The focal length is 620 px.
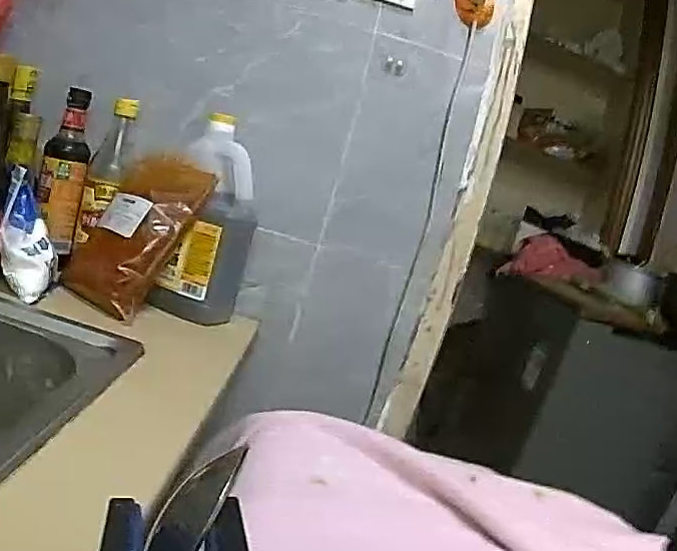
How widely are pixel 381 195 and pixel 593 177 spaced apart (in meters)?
1.616

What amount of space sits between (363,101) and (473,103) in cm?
14.9

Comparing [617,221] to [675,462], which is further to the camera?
[617,221]

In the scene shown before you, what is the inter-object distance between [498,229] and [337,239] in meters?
1.393

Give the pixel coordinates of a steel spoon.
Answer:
[188,521]

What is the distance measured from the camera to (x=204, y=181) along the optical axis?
705 millimetres

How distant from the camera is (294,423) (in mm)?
511

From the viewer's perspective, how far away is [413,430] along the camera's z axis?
190.0 centimetres

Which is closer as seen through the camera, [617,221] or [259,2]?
[259,2]

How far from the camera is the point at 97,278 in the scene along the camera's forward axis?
2.194ft

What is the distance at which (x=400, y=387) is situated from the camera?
2.820ft

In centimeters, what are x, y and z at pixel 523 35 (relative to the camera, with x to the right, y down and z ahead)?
(27.7, -33.7, 80.1)

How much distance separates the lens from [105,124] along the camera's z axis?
30.81 inches

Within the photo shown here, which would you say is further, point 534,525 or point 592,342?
point 592,342

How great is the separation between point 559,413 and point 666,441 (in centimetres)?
32.9

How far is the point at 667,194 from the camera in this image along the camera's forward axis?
184.3 cm

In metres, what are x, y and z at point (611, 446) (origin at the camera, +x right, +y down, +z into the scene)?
(0.637, 0.348, 1.259)

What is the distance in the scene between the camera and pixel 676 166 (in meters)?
1.815
